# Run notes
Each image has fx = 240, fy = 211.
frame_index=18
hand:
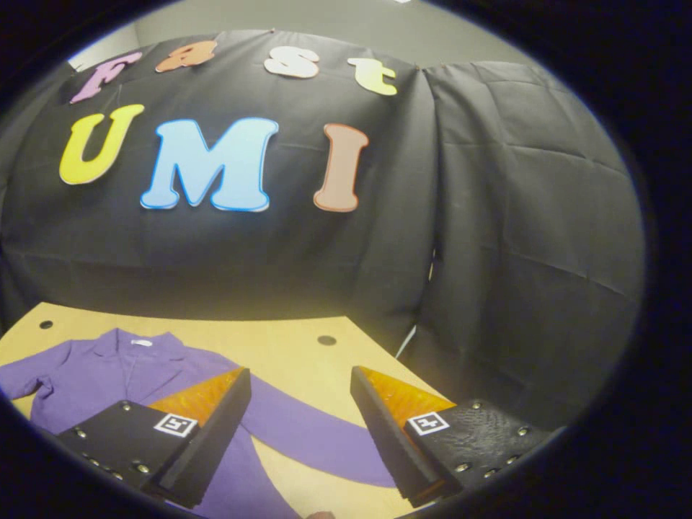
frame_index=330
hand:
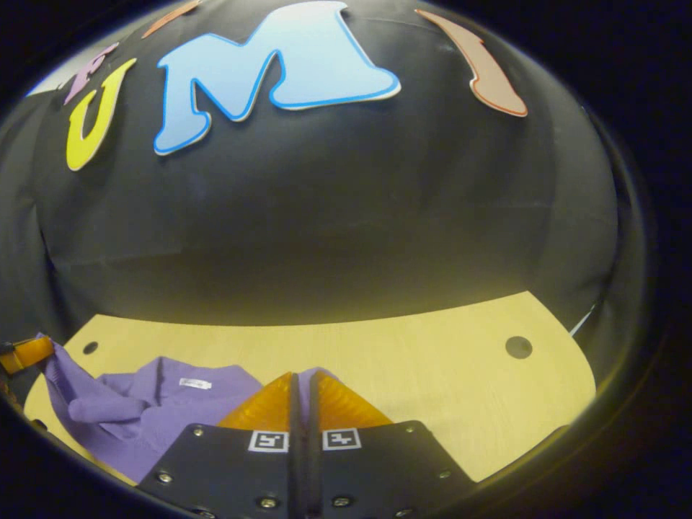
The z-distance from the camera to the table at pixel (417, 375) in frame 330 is 24.8cm.
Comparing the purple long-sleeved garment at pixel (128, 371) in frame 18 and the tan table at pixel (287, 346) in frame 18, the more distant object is the tan table.
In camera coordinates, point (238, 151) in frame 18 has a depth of 49.9cm.
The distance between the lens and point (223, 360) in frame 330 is 28.5cm.
